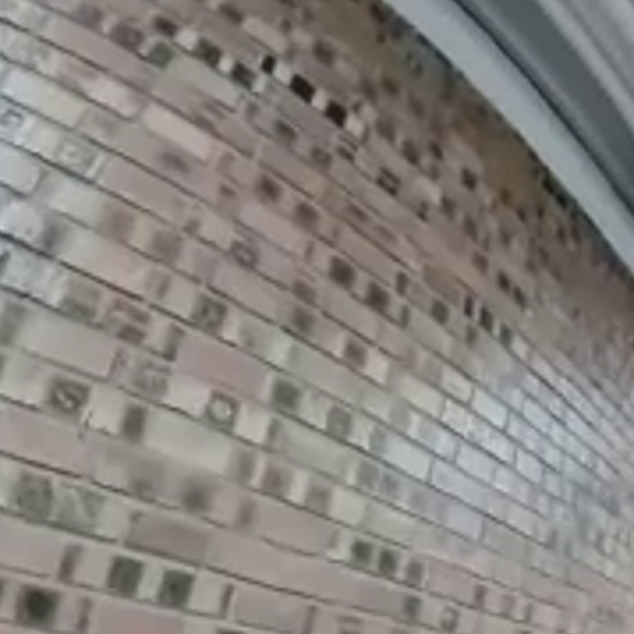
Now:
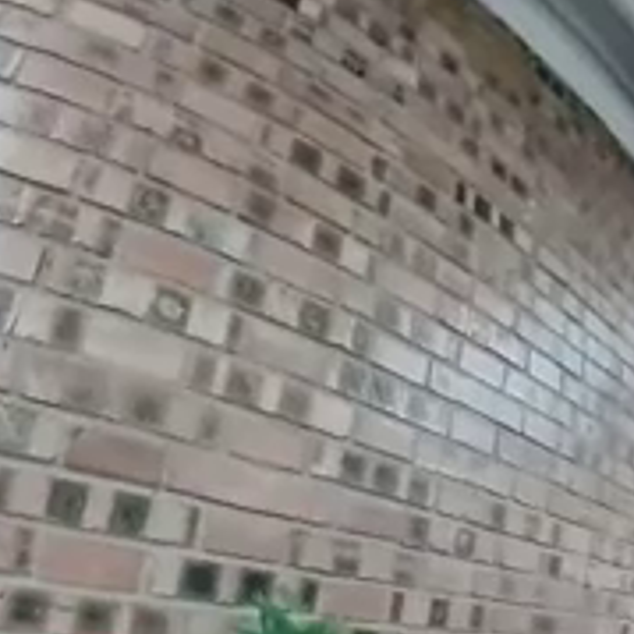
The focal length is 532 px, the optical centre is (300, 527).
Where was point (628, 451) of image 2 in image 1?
[597, 536]
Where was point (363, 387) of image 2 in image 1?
[375, 483]
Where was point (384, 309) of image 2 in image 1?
[397, 414]
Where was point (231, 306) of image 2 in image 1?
[272, 409]
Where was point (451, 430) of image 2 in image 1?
[445, 520]
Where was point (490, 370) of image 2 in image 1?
[482, 466]
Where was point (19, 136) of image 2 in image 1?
[99, 239]
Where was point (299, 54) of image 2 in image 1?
[342, 173]
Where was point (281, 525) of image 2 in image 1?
[299, 602]
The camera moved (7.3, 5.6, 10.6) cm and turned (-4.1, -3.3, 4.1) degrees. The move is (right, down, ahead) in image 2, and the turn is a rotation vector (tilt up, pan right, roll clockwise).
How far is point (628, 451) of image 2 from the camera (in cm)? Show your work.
In image 1: (597, 536)
Lens distortion: too large to triangulate
Estimated depth ≈ 115.2 cm
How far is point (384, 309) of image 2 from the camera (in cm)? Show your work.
In image 1: (397, 414)
Lens distortion: too large to triangulate
Estimated depth ≈ 75.0 cm
